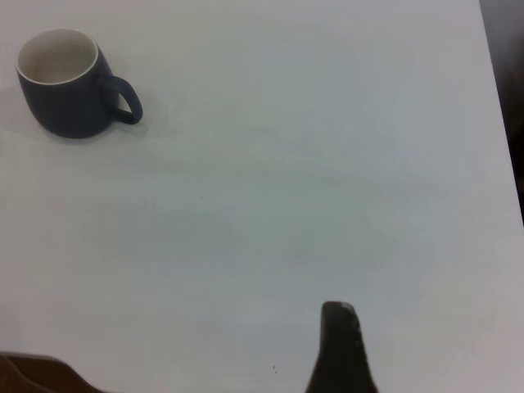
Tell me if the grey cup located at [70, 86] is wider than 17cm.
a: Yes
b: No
b
